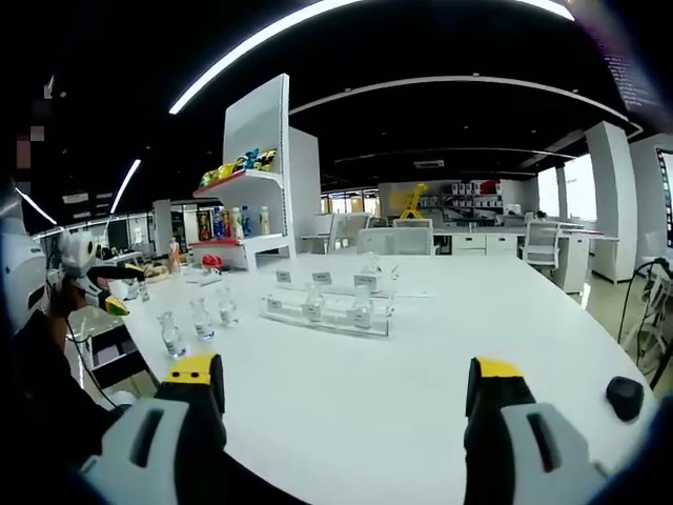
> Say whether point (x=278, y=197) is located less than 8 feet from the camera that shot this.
yes
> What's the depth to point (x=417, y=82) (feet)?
7.0 feet, roughly.
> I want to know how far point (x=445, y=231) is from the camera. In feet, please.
Maybe 8.3 feet.
